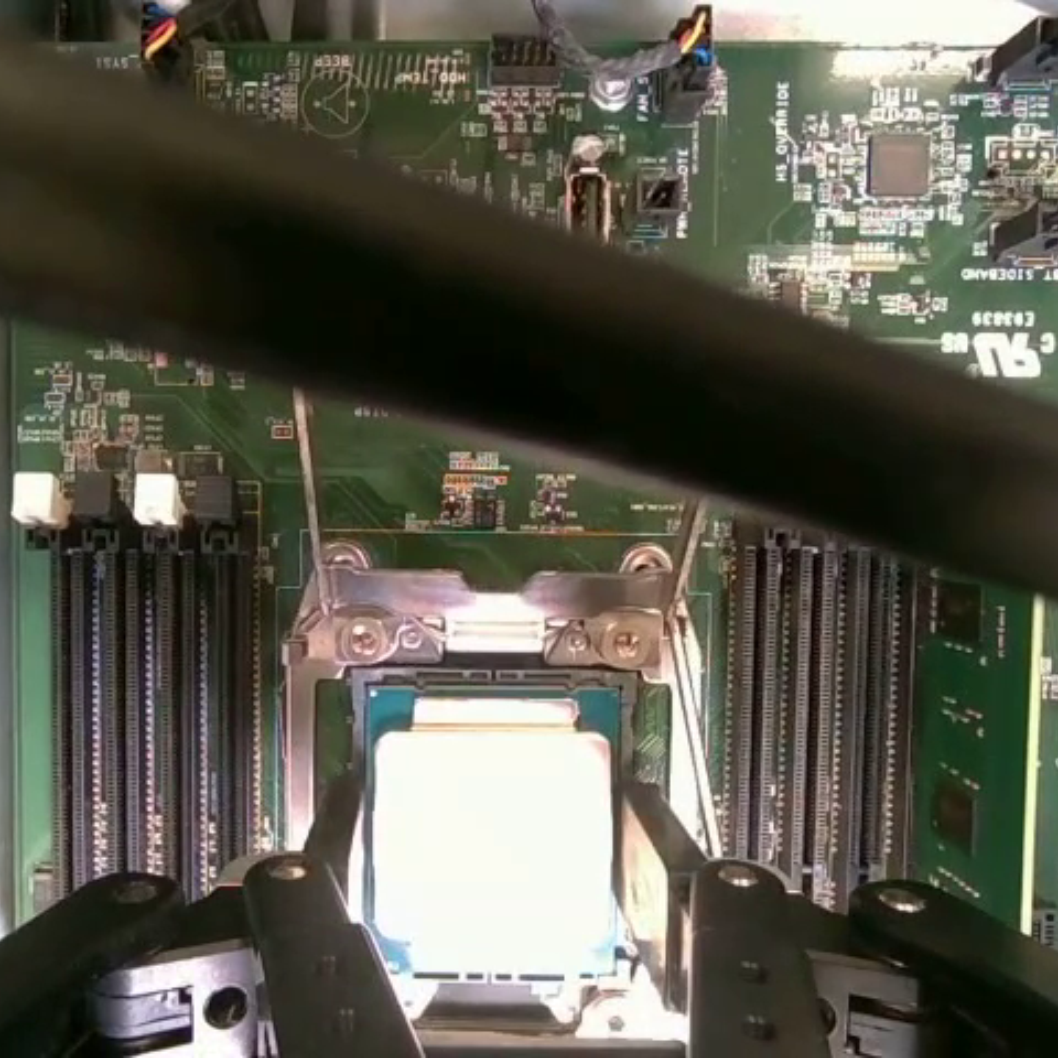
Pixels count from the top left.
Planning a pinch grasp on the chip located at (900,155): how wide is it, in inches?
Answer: 0.4
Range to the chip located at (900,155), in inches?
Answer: 6.1
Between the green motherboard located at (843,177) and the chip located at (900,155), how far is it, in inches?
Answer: 0.4
